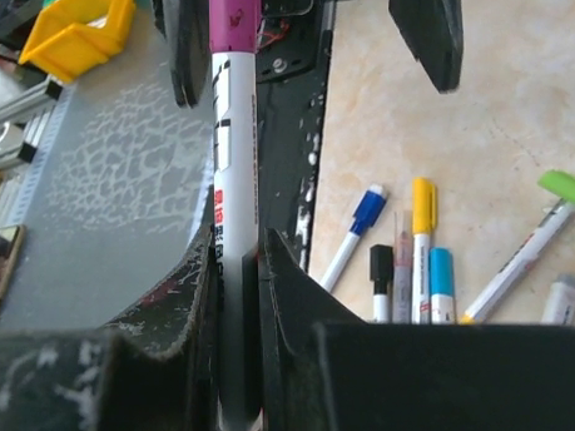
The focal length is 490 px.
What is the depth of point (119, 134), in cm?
62.9
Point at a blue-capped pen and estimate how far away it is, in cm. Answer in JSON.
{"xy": [375, 198], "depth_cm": 35.2}
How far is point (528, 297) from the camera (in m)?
0.27
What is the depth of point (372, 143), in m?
0.39
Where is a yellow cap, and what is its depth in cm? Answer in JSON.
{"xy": [425, 208], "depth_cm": 32.7}
